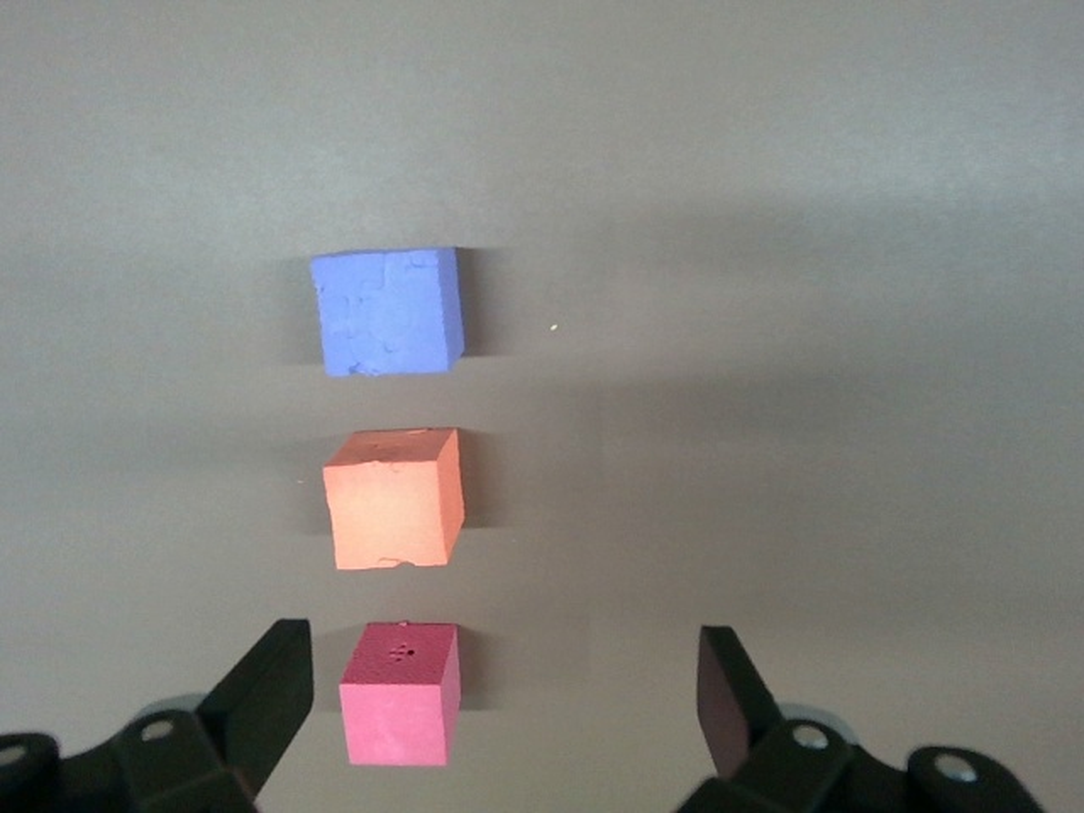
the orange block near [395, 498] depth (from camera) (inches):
13.6
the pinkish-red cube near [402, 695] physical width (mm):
75
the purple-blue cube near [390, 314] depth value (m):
0.318
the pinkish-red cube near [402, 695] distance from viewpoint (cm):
38.2
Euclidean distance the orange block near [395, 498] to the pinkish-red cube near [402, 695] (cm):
12.5
